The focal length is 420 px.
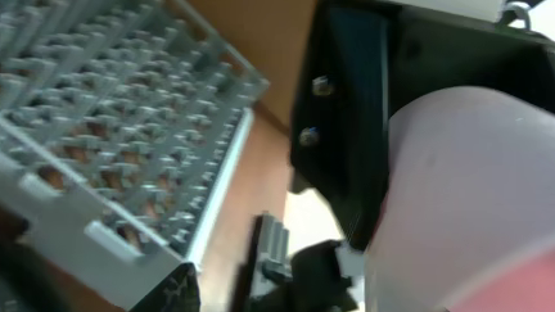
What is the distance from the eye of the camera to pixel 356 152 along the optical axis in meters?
0.12

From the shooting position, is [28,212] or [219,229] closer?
[28,212]

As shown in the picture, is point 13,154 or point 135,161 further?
point 135,161

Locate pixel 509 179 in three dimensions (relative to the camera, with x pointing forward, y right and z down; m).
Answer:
(0.076, 0.043, 0.004)

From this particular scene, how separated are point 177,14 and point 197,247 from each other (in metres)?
0.45

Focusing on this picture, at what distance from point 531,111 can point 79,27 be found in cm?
65.9

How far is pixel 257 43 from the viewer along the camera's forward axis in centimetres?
82.2

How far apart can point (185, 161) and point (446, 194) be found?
0.56 metres

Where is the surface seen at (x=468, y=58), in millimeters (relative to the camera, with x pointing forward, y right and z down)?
(147, 69, -35)

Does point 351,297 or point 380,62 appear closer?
point 380,62

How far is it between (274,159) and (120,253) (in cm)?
48.3

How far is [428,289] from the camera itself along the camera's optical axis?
71 millimetres

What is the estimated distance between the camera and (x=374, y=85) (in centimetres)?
11.9

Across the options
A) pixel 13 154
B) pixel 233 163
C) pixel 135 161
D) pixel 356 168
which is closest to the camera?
pixel 356 168

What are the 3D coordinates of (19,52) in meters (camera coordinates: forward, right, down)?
(0.521, -0.321, -0.130)

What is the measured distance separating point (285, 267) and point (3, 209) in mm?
372

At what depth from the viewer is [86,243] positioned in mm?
404

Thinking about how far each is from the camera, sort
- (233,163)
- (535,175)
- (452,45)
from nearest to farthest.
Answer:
(535,175) < (452,45) < (233,163)

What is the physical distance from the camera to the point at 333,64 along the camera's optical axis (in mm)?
134

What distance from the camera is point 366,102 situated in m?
0.12

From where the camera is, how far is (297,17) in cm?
77.9

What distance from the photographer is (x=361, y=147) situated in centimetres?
11.5

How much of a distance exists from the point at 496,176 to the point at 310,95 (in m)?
0.08
